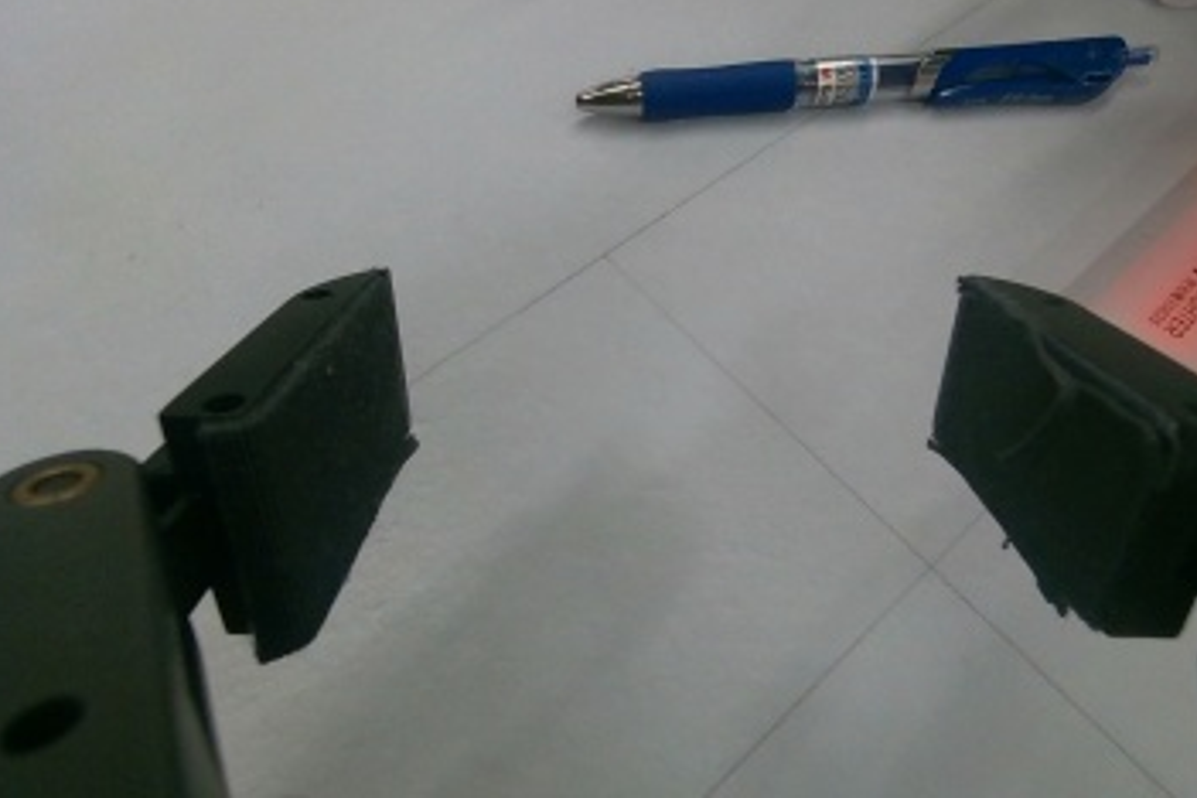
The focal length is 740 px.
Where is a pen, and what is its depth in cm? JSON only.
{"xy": [1062, 73], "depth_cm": 18.5}
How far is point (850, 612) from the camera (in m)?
0.130
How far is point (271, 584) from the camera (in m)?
0.075
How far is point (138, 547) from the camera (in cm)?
6.1
